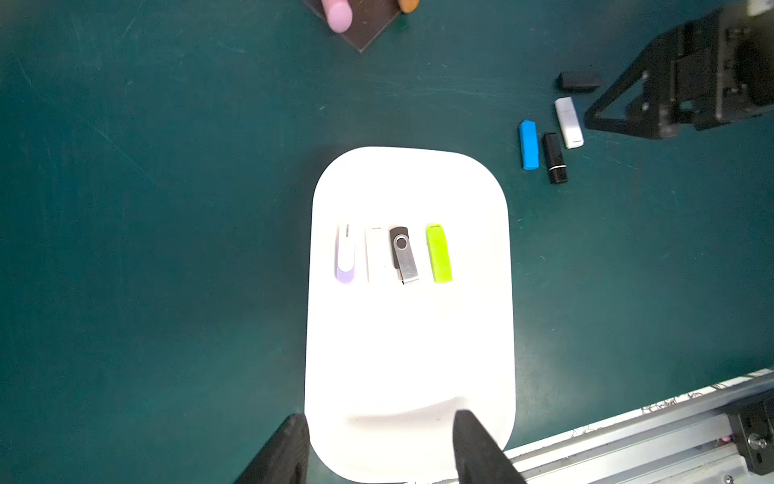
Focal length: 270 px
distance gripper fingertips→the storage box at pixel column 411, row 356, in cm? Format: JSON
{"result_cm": 18}
